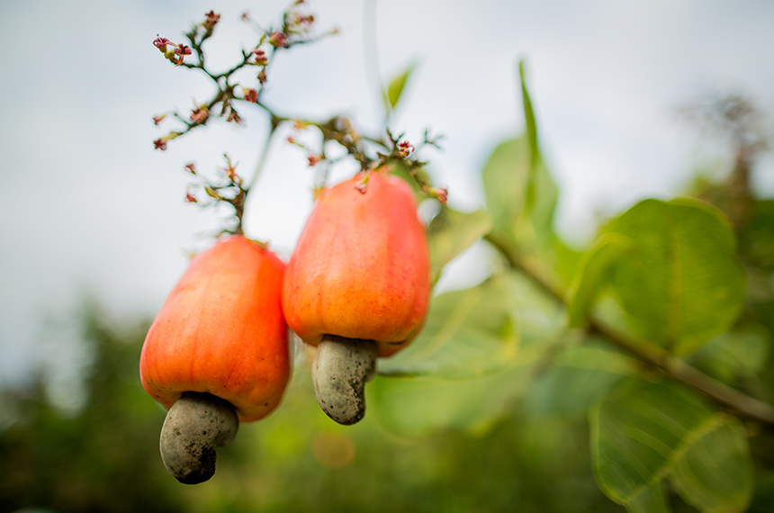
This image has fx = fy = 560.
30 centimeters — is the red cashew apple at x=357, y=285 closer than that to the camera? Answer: Yep.
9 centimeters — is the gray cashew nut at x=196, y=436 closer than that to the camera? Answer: Nope.
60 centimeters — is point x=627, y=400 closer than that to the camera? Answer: Yep.
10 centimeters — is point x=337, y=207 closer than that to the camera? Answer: Nope.
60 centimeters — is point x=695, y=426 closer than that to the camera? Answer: Yep.
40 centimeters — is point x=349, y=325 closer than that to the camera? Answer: Yep.
